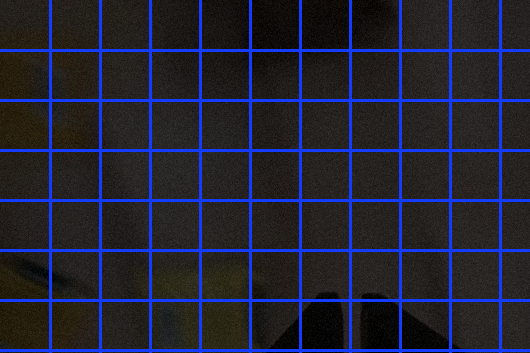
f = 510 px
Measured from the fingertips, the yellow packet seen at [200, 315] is 22 cm away.
